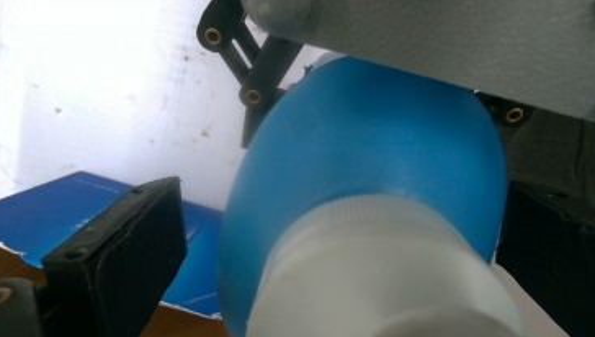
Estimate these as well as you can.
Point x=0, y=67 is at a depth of 365mm.
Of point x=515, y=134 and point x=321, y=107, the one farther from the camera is point x=515, y=134.
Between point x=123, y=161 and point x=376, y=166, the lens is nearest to point x=376, y=166.
